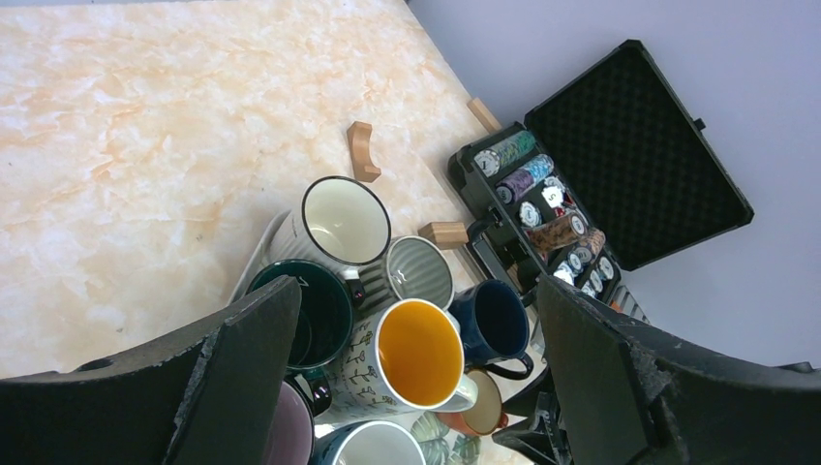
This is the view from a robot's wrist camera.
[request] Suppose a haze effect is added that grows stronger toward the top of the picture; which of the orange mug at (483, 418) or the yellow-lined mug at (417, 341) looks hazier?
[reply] the yellow-lined mug
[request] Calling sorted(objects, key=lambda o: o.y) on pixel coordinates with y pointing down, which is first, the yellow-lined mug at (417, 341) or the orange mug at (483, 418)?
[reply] the yellow-lined mug
